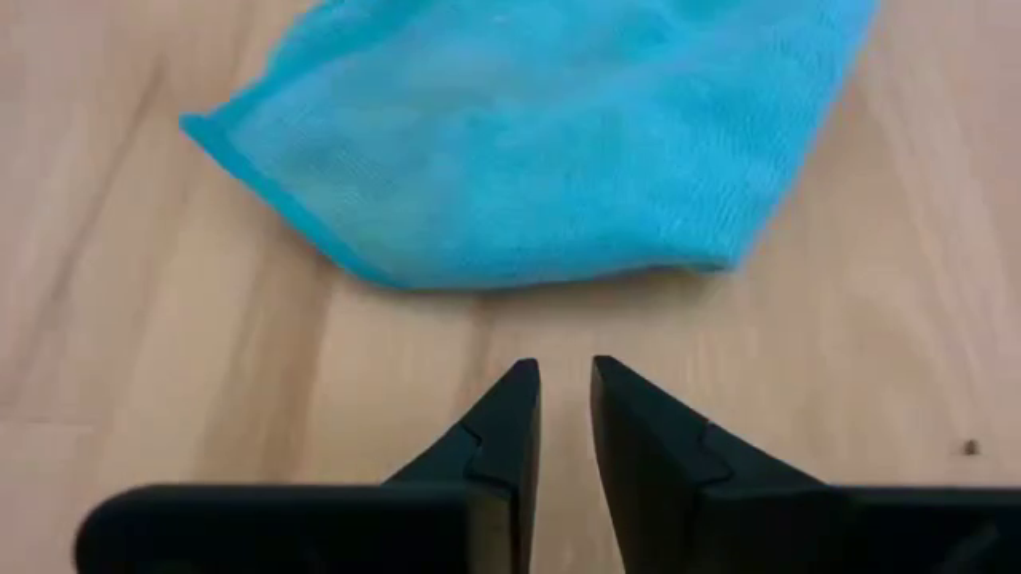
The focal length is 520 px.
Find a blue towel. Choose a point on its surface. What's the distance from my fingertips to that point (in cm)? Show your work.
Where the fingertips would meet: pixel (563, 378), depth ≈ 10.9 cm
Blue towel: pixel (490, 142), depth ≈ 13.7 cm
Ahead = object depth − fingertip depth = 13.7 − 10.9 = 2.8 cm
Right of the fingertips ≈ -1.6 cm
Down from the fingertips ≈ -5.8 cm
Total distance = √(ahead² + right² + down²) = √(2.8² + (-1.6)² + (-5.8)²) = 6.6 cm
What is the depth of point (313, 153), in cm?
13.3
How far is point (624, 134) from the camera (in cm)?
13.6
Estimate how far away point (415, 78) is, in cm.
14.5
